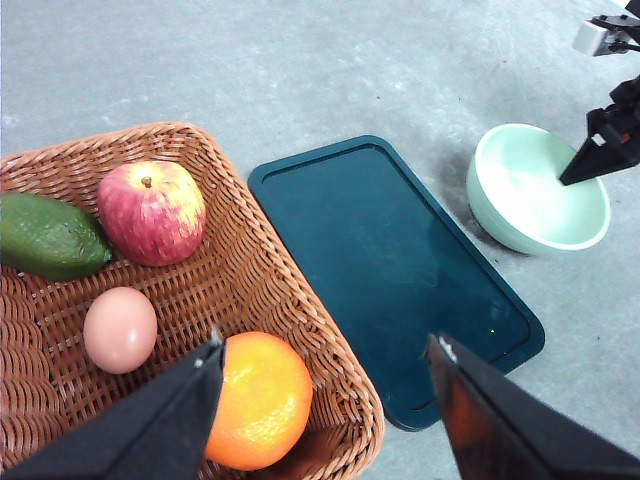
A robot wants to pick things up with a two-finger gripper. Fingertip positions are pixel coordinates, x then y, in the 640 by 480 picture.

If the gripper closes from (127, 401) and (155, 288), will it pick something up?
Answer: Yes

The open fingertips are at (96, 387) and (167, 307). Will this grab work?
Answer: Yes

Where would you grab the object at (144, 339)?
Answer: [[73, 340], [176, 339]]

